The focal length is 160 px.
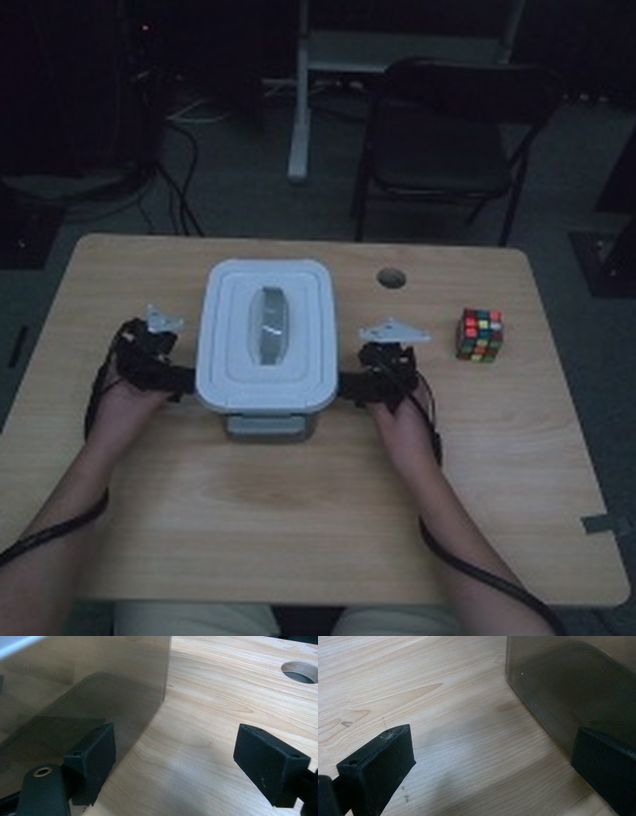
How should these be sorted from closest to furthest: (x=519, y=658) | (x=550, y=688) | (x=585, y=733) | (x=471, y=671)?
(x=585, y=733) < (x=550, y=688) < (x=519, y=658) < (x=471, y=671)

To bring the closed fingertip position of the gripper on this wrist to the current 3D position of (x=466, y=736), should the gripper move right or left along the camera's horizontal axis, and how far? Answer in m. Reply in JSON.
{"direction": "left", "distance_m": 0.019}

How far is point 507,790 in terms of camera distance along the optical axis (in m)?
0.12

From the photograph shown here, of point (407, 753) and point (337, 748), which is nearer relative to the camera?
point (407, 753)

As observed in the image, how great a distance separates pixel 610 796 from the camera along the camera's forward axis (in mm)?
68

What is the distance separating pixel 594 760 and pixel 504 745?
2.68 inches

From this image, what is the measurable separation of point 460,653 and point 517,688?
3.29 inches

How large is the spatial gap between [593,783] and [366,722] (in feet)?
0.56

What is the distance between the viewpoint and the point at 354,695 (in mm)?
160

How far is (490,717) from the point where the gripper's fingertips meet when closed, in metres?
0.04

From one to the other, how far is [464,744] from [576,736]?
0.08m

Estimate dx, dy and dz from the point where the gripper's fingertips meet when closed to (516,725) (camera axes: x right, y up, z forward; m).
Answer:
(0.025, 0.008, 0.029)

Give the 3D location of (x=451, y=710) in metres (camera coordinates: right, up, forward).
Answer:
(-0.023, 0.014, 0.151)

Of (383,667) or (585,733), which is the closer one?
(585,733)

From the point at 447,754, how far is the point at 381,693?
9.5cm

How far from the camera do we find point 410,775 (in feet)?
0.40

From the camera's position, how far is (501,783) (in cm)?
12.0

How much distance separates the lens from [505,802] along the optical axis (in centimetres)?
11.4

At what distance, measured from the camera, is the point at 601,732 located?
0.08m

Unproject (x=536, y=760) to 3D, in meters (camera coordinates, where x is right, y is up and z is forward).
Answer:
(0.046, -0.027, 0.128)

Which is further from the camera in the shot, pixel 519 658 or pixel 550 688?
pixel 519 658

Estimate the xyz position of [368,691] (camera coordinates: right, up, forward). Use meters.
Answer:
(-0.109, 0.035, 0.162)

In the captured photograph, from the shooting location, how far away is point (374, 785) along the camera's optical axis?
0.06 meters

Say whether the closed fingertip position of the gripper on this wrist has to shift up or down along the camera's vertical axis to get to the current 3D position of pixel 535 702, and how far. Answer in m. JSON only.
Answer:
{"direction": "up", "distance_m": 0.026}

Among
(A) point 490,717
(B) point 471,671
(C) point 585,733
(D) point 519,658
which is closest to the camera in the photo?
(C) point 585,733

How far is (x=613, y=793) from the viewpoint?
0.07m

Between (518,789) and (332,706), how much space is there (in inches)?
7.24
